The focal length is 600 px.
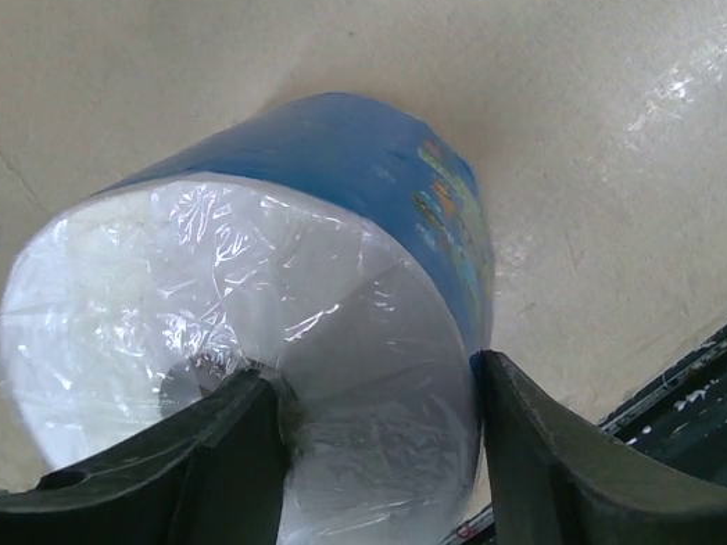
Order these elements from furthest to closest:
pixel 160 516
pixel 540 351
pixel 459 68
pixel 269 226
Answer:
1. pixel 540 351
2. pixel 459 68
3. pixel 269 226
4. pixel 160 516

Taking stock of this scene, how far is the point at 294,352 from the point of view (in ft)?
0.416

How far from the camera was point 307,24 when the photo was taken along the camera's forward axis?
210 millimetres

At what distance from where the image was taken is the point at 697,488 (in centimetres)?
6.6

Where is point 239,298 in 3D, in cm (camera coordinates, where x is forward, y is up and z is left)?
(12.6, -0.5, 2.5)

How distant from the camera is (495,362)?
0.130 m

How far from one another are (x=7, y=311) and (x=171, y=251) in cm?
4.3

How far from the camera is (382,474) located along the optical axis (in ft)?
0.439

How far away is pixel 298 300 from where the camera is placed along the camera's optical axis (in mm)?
123

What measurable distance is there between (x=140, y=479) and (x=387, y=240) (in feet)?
0.205

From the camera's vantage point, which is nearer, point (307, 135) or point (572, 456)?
point (572, 456)

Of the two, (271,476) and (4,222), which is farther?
(4,222)

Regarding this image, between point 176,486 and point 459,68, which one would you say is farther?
point 459,68

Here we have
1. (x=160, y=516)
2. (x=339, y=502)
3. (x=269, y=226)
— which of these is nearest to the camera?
(x=160, y=516)

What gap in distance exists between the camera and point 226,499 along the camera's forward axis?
9.8 centimetres

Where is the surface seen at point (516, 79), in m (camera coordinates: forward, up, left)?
(0.207, 0.069, -0.055)

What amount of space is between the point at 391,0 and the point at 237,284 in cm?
12.8

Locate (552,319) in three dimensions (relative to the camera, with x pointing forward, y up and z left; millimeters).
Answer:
(242, -19, -78)

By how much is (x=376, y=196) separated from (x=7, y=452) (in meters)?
0.270

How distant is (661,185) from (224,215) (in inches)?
6.63

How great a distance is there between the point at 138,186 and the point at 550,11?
149mm

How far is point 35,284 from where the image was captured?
140 mm

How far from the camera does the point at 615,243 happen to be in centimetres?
22.5
